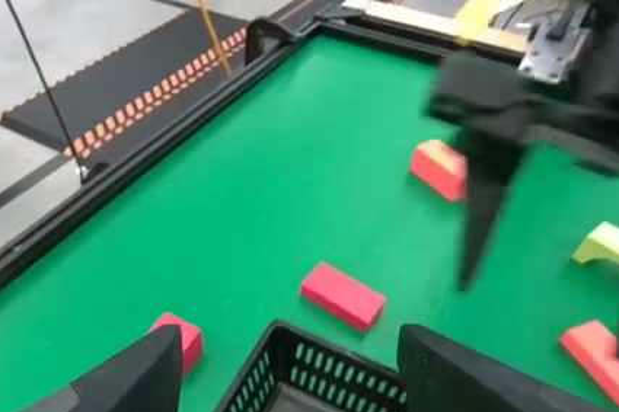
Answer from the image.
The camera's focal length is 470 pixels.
Query: I'm about to grab the red block at (332, 290). How wide is it? (Unit: mm) Roughly is fine.
Result: roughly 32 mm
Query: real length of the red block at (332, 290)? (Unit: mm) Roughly is fine.
Result: roughly 63 mm
